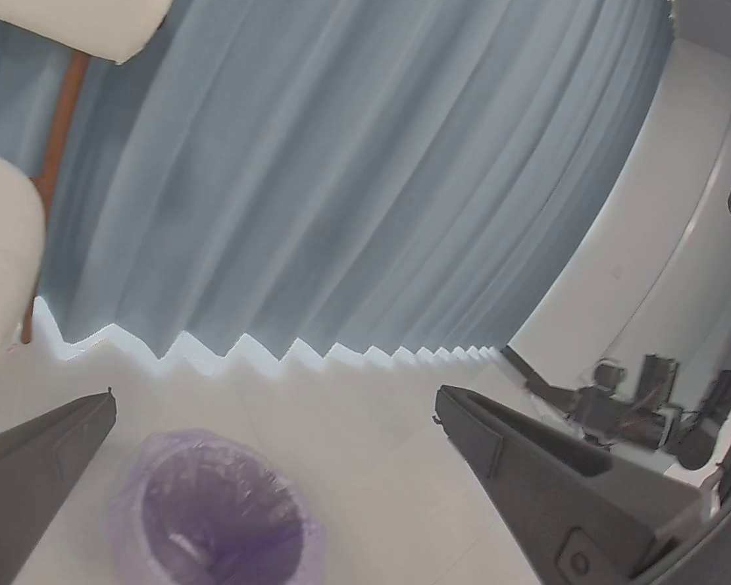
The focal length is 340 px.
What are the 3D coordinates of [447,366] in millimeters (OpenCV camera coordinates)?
(435, 385, 1834)

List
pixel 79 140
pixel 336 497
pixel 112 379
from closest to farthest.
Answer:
pixel 79 140 < pixel 112 379 < pixel 336 497

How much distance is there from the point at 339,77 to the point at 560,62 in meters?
0.910

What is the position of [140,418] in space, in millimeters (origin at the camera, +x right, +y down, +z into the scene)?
(-439, 281, 588)

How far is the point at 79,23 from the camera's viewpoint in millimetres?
199

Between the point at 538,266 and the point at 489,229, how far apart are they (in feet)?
2.818

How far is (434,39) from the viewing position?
27.12 inches

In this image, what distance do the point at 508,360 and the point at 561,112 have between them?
1925mm

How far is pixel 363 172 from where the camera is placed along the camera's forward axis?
805mm

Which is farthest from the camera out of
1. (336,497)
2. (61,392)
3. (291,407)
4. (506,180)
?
(506,180)

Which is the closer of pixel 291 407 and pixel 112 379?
pixel 112 379

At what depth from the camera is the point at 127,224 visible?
0.499m

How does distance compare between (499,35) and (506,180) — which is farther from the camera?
(506,180)

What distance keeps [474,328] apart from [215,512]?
5.675 feet

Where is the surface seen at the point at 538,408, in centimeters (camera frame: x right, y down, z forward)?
(113.0, 75.6, 216.7)

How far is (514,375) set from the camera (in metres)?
2.454

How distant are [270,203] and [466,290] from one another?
1096mm

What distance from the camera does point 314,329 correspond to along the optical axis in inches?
44.31

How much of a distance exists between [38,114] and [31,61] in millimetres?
85

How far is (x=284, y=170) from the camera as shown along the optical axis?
659 millimetres

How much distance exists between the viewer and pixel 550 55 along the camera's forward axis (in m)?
0.919

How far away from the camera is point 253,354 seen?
3.243 ft

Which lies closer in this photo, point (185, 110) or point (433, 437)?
point (185, 110)
